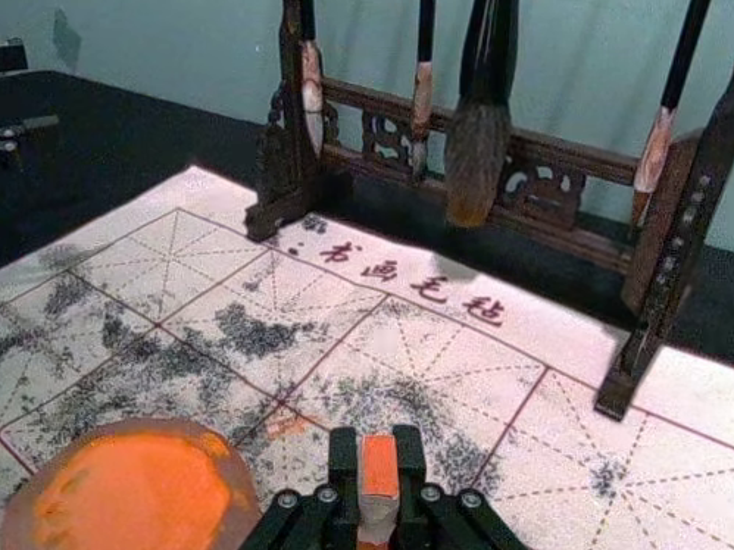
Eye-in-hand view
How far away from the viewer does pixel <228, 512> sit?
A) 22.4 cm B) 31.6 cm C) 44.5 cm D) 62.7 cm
A)
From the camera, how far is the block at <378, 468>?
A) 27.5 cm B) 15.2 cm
B)
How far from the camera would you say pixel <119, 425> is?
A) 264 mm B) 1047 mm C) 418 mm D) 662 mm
A)
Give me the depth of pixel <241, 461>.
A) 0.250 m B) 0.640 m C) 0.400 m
A)
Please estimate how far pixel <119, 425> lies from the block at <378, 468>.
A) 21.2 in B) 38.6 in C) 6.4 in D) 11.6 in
C)
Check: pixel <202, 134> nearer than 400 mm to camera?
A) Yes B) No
B)
